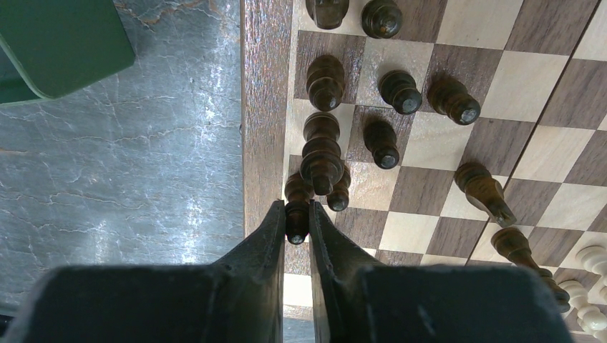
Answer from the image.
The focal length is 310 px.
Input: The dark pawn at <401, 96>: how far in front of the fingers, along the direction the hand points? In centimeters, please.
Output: The dark pawn at <401, 96> is 1.8 centimeters ahead.
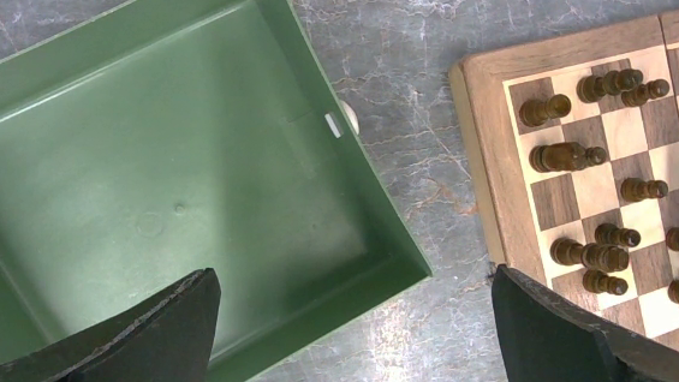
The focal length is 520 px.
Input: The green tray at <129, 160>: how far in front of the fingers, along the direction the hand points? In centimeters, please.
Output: The green tray at <129, 160> is 12.7 centimeters ahead.
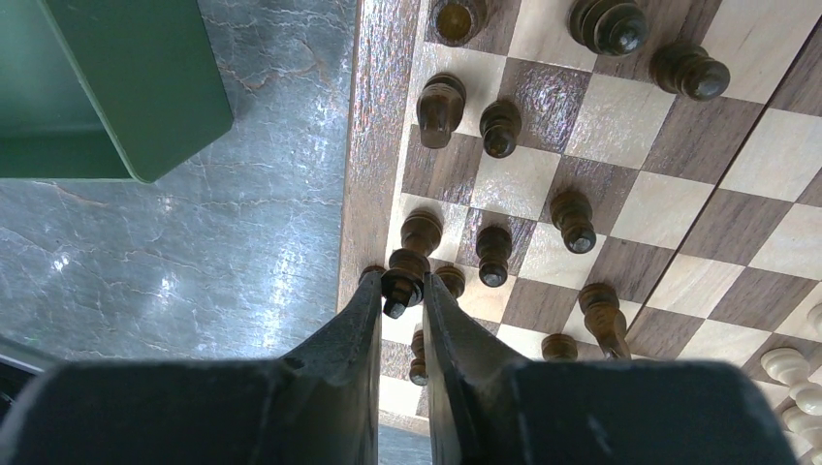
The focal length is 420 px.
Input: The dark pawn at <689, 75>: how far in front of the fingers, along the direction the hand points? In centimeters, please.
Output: The dark pawn at <689, 75> is 2.8 centimeters ahead.
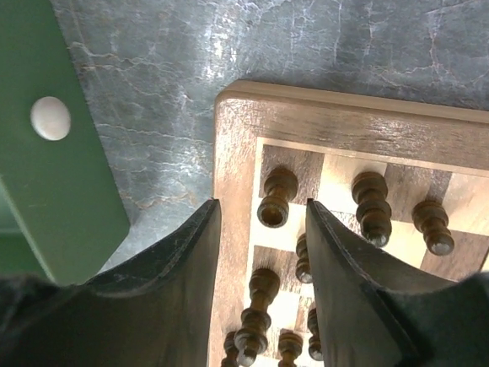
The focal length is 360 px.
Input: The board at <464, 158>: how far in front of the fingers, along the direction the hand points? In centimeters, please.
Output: The board at <464, 158> is 2.4 centimeters ahead.
